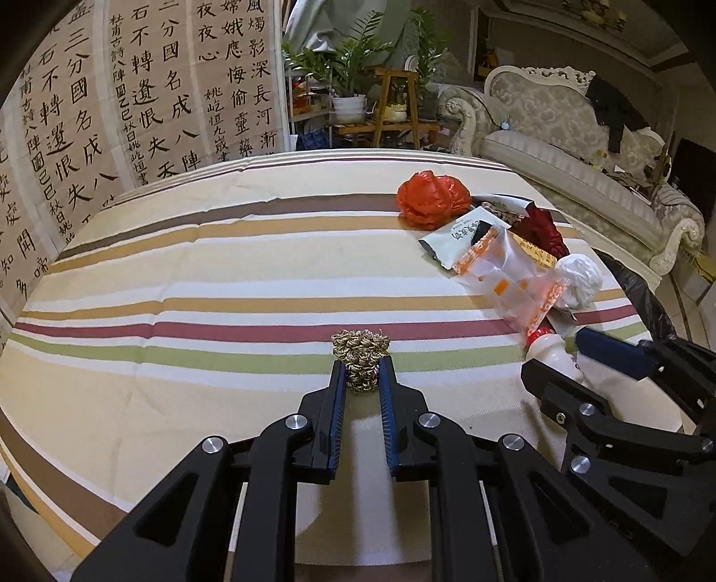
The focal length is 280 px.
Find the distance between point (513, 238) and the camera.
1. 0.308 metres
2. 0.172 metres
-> 2
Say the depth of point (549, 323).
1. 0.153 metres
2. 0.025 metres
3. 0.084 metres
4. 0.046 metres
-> 1
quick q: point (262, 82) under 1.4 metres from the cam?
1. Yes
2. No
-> 1
